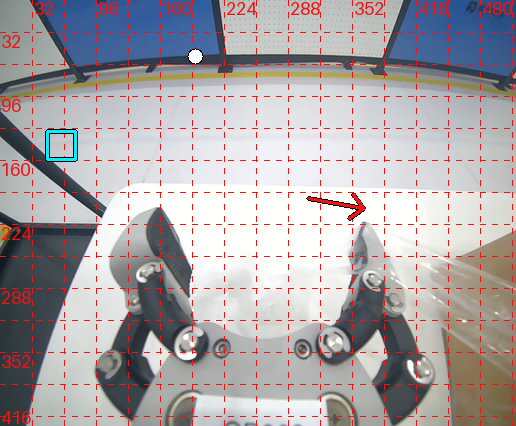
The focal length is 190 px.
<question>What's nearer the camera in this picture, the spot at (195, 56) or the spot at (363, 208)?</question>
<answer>spot at (363, 208)</answer>
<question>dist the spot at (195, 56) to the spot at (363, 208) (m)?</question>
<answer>2.11</answer>
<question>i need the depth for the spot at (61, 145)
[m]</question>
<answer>1.25</answer>
